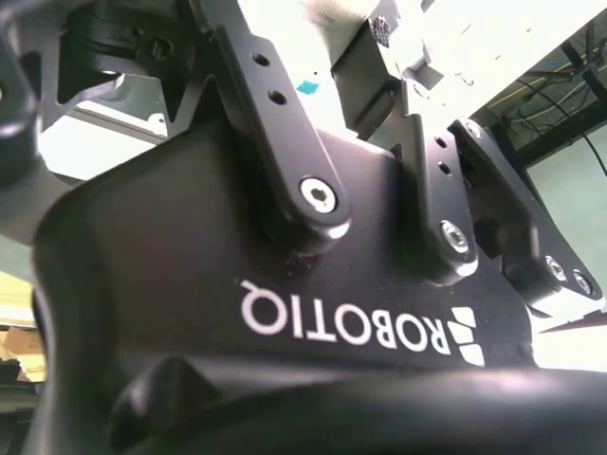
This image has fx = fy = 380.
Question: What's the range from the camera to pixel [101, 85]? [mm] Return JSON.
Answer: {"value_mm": 115}

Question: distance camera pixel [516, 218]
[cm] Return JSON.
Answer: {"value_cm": 12.1}

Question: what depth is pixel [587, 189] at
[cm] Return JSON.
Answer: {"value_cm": 165.8}

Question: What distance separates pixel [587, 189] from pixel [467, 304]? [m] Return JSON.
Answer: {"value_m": 2.006}

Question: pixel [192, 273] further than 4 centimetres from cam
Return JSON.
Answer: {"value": true}

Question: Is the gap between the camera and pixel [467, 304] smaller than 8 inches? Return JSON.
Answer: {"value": true}

